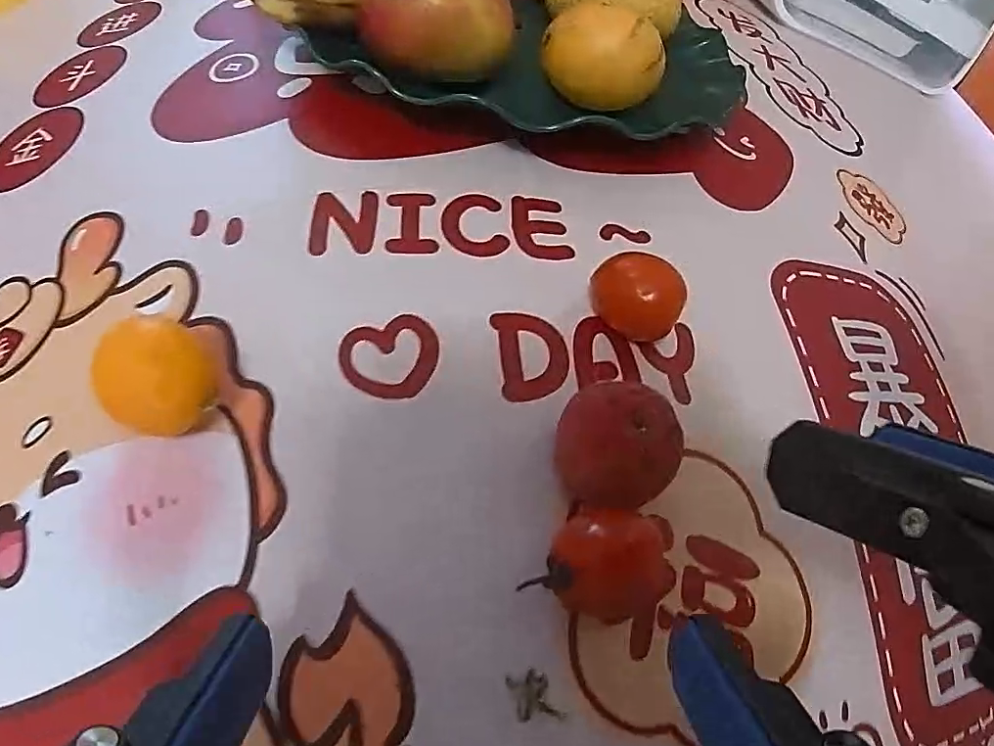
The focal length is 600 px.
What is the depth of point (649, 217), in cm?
21.5
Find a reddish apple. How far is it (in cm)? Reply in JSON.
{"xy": [437, 18], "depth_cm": 18.3}
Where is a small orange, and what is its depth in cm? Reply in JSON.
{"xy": [155, 376], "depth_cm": 13.7}
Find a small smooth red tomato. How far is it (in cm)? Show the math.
Position in the image: (611, 570)
Edges: (583, 613), (628, 511)
Size in pixels = sqrt((628 - 583)^2 + (613 - 511)^2) = 111 px
Real size: about 2.7 cm
Distance from the camera = focal length * real size / size in pixels = 600 * 2.7 / 111 = 14.6 cm
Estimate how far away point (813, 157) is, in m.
0.264
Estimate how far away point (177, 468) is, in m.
0.151
